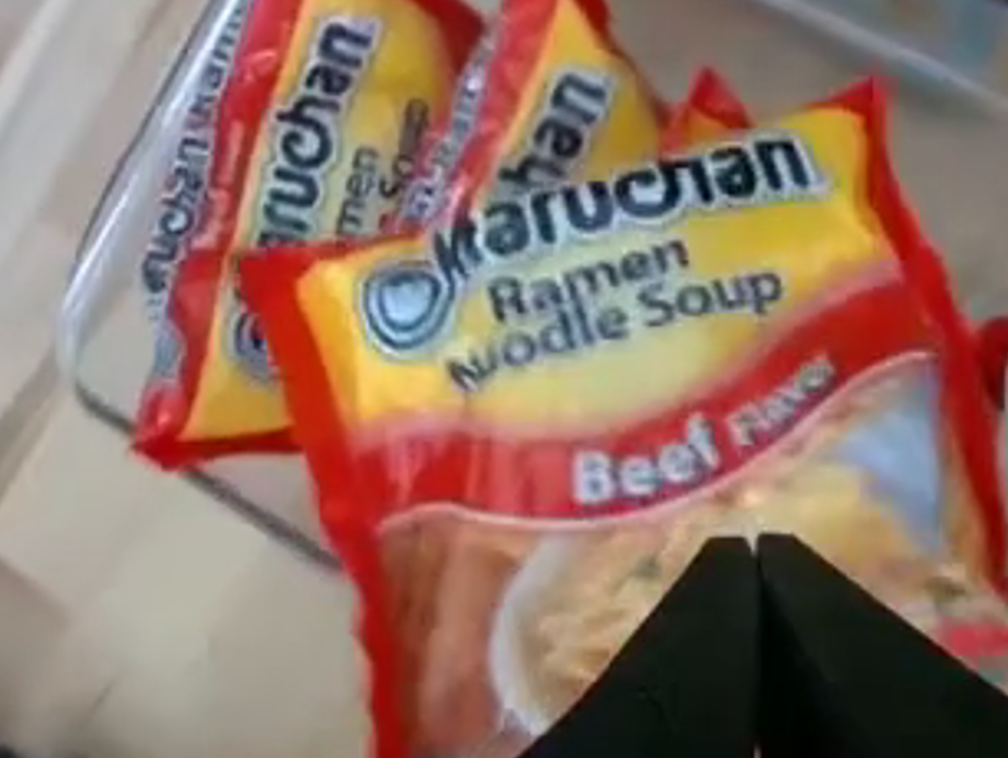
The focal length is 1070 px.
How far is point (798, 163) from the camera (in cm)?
20.7
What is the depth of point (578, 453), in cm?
19.7
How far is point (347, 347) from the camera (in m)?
0.213
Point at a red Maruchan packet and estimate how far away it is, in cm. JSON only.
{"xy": [630, 367], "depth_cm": 19.8}
